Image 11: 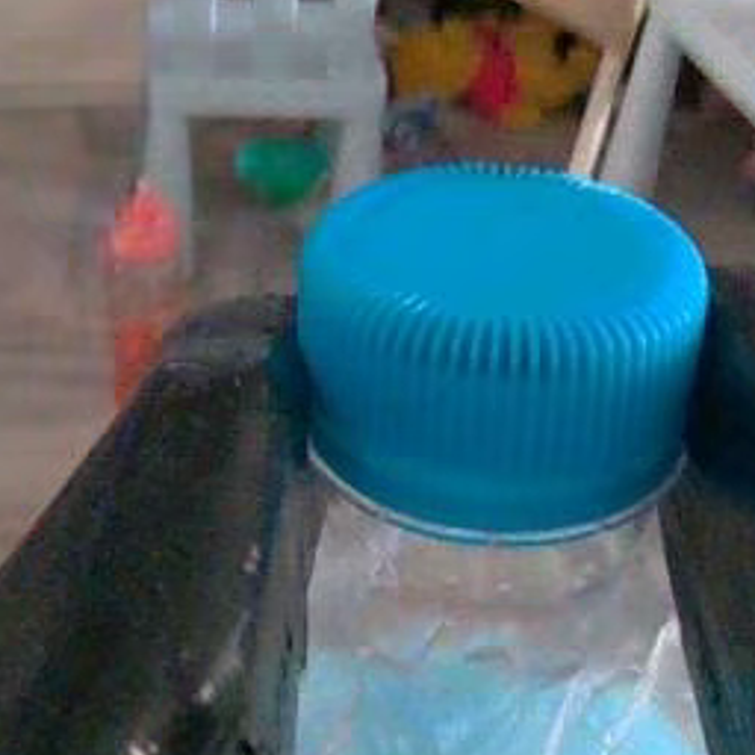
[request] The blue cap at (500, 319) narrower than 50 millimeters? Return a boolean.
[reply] True
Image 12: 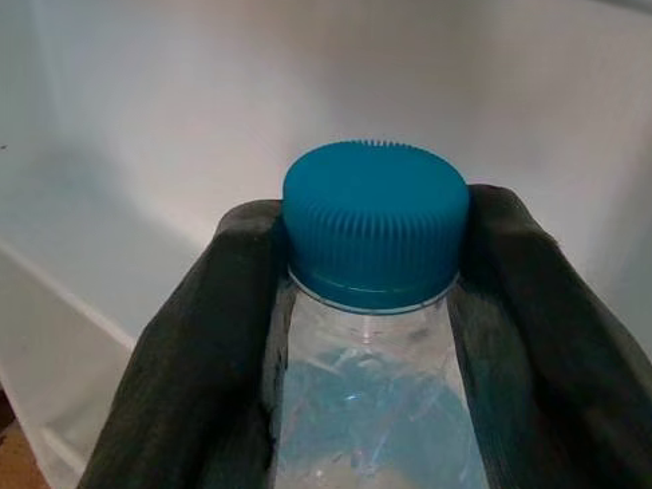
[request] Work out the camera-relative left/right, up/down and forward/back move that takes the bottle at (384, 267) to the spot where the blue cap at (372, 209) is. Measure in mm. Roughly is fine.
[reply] Left: 2 millimeters, then up: 8 millimeters, then forward: 1 millimeter
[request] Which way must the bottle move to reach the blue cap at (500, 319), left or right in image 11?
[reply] Right
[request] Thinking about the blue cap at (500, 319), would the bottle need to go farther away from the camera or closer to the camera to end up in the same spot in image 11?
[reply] Closer
